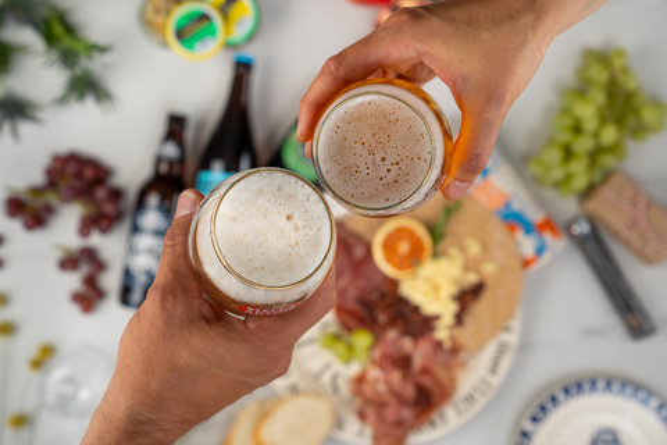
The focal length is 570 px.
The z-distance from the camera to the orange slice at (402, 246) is 60.9 cm.
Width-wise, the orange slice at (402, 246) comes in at 6.6 cm.
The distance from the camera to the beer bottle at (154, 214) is 59.1 cm.
